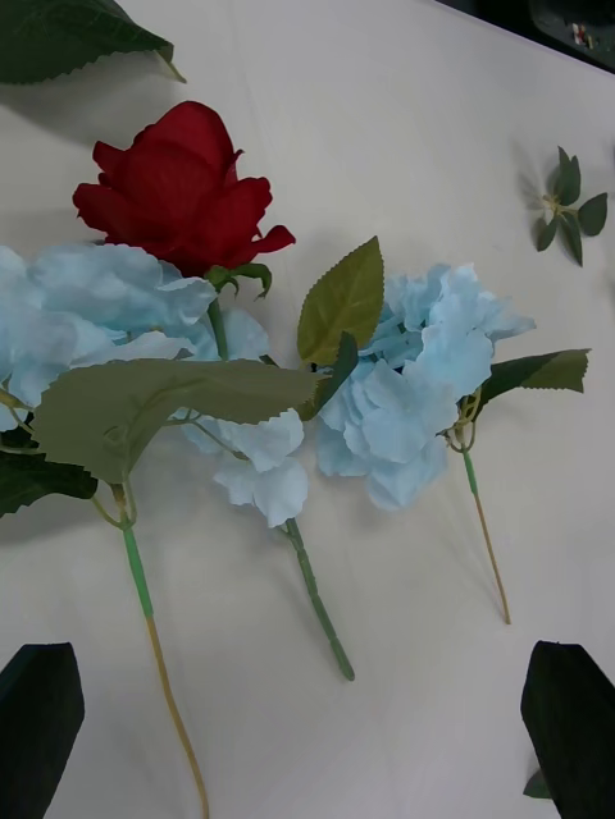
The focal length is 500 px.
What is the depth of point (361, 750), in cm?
30.7
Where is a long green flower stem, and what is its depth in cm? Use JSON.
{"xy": [135, 564], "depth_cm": 21.6}
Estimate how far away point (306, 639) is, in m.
0.294
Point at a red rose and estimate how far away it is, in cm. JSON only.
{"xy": [180, 188], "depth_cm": 20.2}
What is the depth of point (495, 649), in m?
0.385
